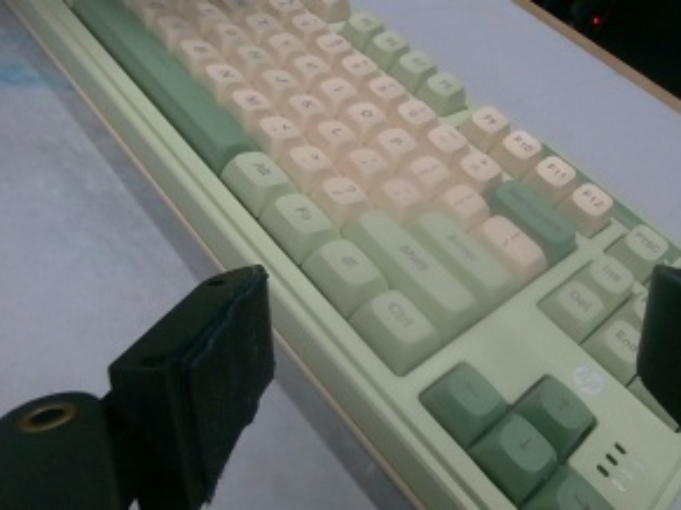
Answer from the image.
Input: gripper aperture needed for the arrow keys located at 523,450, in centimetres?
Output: Best guess: 1.7 cm.
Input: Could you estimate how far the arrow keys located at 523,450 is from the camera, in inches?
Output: I'd estimate 5.1 in.
